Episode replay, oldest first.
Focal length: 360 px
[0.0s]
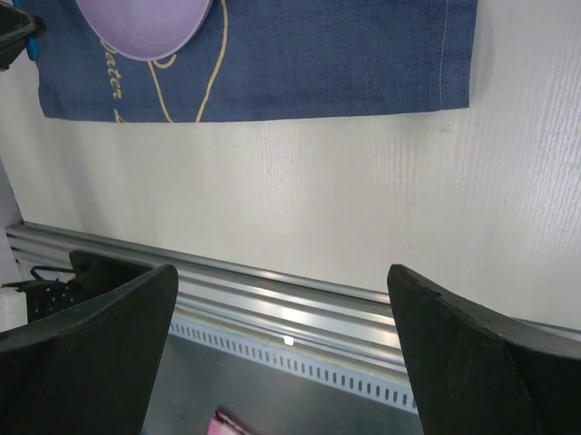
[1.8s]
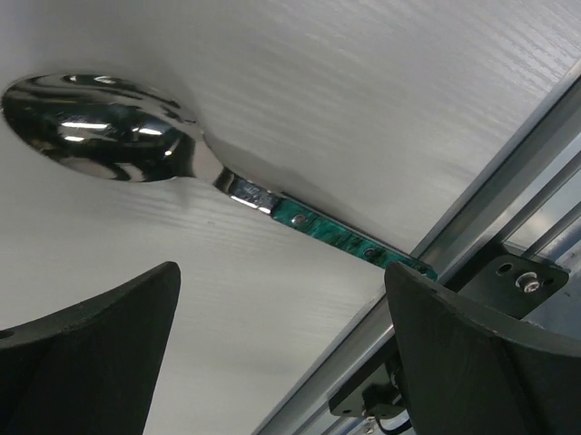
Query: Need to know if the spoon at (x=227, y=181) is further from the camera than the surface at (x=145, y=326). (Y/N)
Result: Y
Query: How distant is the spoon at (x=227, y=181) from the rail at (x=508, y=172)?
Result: 14.0 centimeters
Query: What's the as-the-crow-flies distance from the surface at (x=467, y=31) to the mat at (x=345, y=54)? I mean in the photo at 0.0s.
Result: 9.5 centimeters
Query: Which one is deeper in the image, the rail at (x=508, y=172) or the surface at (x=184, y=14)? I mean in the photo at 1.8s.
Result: the rail at (x=508, y=172)
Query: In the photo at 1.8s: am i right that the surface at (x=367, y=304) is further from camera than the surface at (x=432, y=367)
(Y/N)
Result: Y
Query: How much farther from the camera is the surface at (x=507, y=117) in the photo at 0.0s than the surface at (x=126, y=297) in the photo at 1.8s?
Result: 17.3 centimeters
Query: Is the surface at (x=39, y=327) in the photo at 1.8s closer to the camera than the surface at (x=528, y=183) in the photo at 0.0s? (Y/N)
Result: Y
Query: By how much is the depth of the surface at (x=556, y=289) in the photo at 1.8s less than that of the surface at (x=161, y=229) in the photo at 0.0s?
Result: 26.9 centimeters
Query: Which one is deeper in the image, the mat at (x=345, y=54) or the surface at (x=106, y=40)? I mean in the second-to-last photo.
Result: the surface at (x=106, y=40)
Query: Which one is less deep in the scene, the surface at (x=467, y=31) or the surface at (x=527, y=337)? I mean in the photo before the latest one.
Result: the surface at (x=527, y=337)
